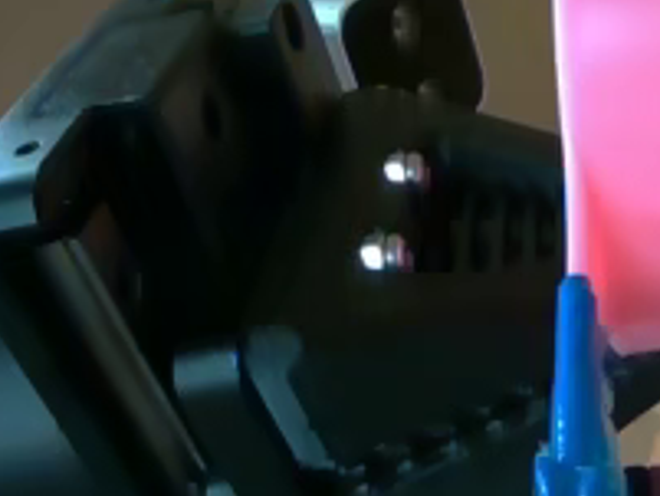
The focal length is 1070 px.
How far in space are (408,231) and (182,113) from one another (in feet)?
0.112

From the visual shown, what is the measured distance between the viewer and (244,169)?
0.162 metres

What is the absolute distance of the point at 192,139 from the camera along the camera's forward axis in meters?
0.150

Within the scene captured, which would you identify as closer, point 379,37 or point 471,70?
point 379,37

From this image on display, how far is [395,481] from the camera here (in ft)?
0.479

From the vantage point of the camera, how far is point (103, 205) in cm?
14.3

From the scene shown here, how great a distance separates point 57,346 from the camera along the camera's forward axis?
14.0 cm

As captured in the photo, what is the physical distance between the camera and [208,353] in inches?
5.39

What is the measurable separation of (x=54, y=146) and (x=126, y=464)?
4.1 centimetres

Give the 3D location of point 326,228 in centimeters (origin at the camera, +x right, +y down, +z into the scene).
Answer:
(0.0, -0.3, 15.2)

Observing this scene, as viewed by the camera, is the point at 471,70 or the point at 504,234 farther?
the point at 471,70

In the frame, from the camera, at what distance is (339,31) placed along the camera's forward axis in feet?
0.654

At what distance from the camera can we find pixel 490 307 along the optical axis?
0.449ft

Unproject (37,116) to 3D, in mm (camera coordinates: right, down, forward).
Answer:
(-35, -17, 145)

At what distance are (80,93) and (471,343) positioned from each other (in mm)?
60

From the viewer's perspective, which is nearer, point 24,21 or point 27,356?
point 27,356

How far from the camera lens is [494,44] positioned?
847mm

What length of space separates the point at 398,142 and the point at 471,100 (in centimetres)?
7.7

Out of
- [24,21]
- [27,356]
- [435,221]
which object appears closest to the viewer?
[27,356]

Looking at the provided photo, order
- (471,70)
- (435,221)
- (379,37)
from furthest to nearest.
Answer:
(471,70) → (379,37) → (435,221)

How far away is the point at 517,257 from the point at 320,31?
0.051 metres

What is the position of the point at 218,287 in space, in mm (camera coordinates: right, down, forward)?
(-13, 5, 146)
